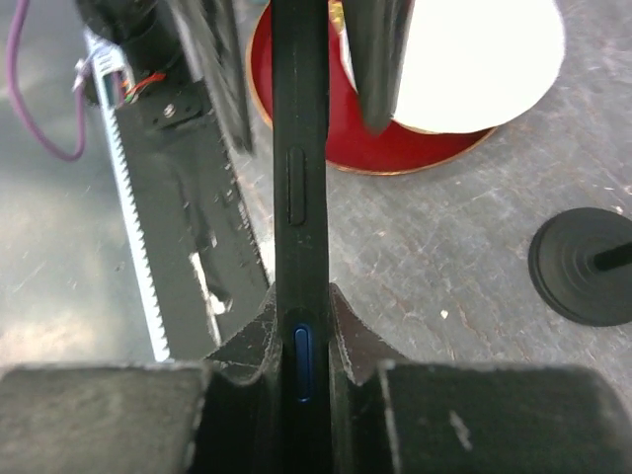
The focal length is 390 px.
(1) Is point (133, 353) nearer than 28 inches to the camera or not? Return JSON.
Solution: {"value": true}
(2) Could you estimate how far point (322, 203) is from the camera (inches)? Round it. Return JSON.
Solution: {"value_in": 3}
(3) please estimate depth for point (258, 195)
(Unit: inches) Round it. Return JSON.
Solution: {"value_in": 16}
(4) Depth of point (104, 112) from the viewer (inches)? Round it. Return JSON.
Solution: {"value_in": 18}
(5) Compute the depth of point (508, 276) in camera coordinates. (Unit: inches) Round it. Return JSON.
Solution: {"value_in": 15}
(6) Distance, point (258, 195) to point (104, 112) (inches)? Round it. Return JSON.
Solution: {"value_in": 9}
(7) Point (508, 276) is how far from point (348, 331) (inches)? Round it. Return JSON.
Solution: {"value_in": 13}
